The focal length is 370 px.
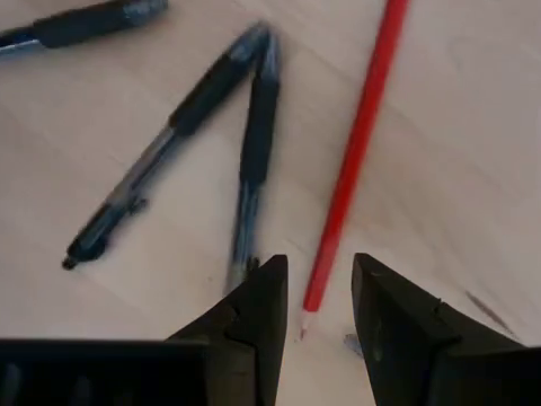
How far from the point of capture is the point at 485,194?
13.5cm

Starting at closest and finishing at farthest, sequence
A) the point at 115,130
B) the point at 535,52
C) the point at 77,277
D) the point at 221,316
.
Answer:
the point at 221,316 → the point at 535,52 → the point at 115,130 → the point at 77,277

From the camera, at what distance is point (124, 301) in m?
0.182

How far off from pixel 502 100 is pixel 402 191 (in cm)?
4.7

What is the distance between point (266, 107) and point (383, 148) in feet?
0.158

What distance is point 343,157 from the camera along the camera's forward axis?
144 mm

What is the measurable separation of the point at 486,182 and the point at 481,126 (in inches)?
0.82

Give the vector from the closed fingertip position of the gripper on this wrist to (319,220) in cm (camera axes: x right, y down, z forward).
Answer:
(0.5, -1.3, 4.3)

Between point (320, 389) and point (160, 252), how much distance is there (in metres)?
0.098

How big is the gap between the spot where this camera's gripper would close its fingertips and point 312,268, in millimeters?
48

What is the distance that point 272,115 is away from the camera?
0.469 feet

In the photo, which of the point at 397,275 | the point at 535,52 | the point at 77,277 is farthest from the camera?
the point at 77,277

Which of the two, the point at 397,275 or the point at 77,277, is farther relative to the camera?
the point at 77,277

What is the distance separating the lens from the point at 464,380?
0.161ft

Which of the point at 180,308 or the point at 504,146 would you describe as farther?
the point at 180,308

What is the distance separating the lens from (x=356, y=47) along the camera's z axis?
13.5 centimetres

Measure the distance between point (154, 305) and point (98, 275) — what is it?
0.105 feet

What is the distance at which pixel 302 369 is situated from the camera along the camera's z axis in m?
0.167

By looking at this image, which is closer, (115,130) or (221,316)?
(221,316)

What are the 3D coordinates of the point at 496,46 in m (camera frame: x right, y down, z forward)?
(0.080, -0.055, 0.124)

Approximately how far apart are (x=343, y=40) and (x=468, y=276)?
4.13 inches

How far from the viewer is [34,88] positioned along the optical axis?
17.0cm

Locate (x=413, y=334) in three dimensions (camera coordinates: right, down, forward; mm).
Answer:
(26, 24, 64)

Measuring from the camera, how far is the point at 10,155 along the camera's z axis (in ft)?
0.590

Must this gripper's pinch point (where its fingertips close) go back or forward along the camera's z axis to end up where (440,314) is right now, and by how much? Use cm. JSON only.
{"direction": "back", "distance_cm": 4.2}

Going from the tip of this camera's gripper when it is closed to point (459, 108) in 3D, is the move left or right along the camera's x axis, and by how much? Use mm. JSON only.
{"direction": "right", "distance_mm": 54}

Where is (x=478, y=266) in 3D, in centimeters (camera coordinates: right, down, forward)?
(8.3, 2.5, 14.0)
